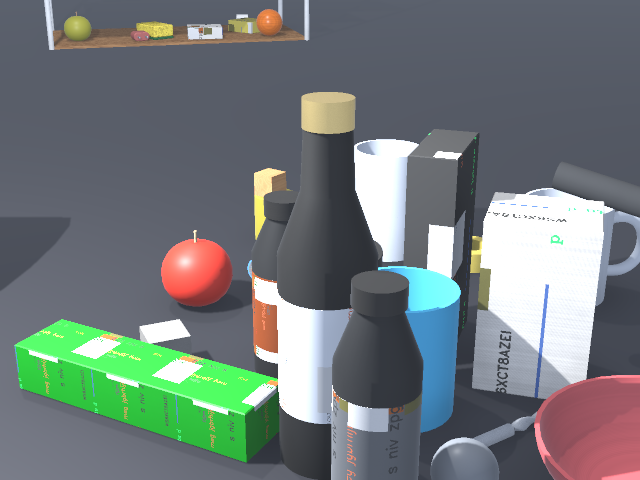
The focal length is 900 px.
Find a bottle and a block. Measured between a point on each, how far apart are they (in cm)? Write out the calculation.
Bottle: at (377, 384), depth ≈ 45.4 cm
Block: at (269, 181), depth ≈ 90.0 cm
Gap in the image plane ≈ 15.5 cm
Depth gap = 90.0 - 45.4 = 44.6 cm
Total distance = √(gap in the image plane² + depth gap²) = √(15.5² + 44.6²) = 47.2 cm
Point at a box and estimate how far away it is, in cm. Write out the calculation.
Position in the image: (152, 388)
Edges: (136, 426), (158, 346)
Span in the image = √((158 - 136)² + (426 - 346)²) = 83 px
Actual span ≈ 5.9 cm
Distance from the camera = focal length · actual span / span in the image = 900 · 5.9 / 83 = 64.0 cm
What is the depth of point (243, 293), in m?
0.810
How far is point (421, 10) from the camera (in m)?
2.898
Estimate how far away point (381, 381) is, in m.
0.454
